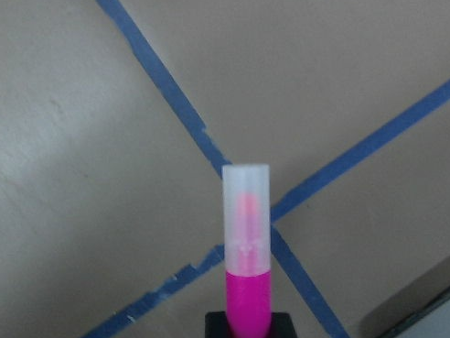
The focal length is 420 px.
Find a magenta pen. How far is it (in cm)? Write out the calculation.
Pixel: (245, 182)
Edges: (226, 285), (269, 284)
Apparent span = sqrt((269 - 226)^2 + (285 - 284)^2) = 43 px
True span ≈ 1.6 cm
Depth = focal length * true span / apparent span = 420 * 1.6 / 43 = 15.6 cm
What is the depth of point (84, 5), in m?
0.227
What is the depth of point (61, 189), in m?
0.233
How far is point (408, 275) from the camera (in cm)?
25.3
